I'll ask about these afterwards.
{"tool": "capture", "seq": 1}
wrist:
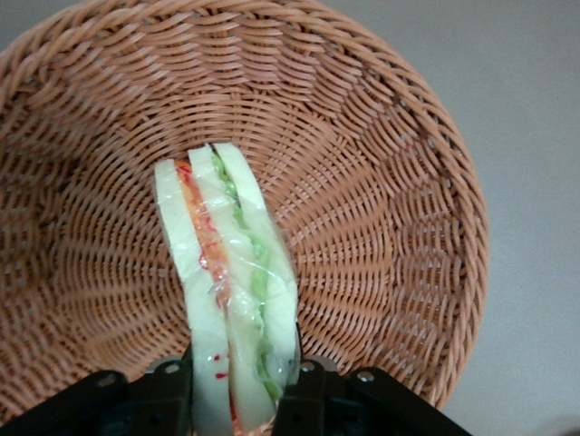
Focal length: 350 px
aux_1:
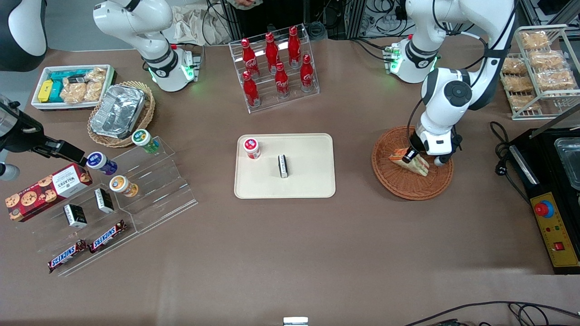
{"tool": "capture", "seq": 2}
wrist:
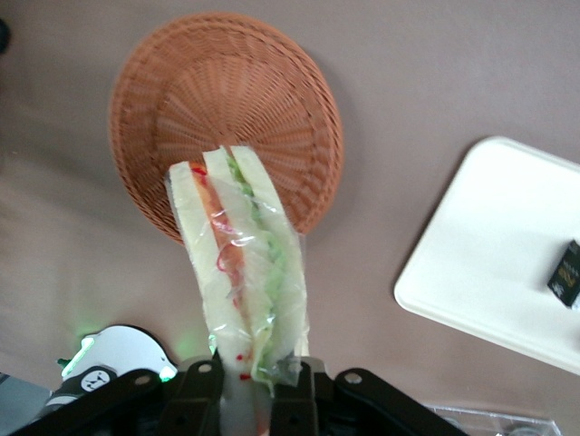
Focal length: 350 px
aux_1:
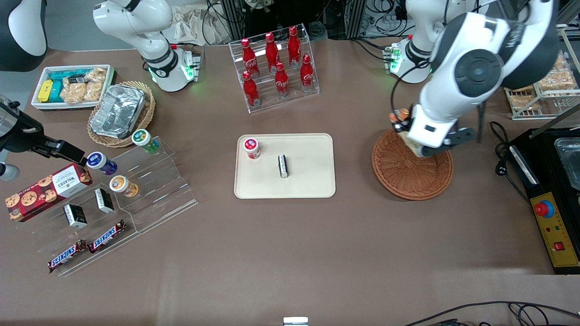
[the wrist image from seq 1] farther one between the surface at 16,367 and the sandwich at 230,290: the surface at 16,367
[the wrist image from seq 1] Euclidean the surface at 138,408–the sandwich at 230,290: 5.7 centimetres
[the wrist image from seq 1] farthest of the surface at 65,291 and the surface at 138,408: the surface at 65,291
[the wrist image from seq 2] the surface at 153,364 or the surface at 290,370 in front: the surface at 290,370
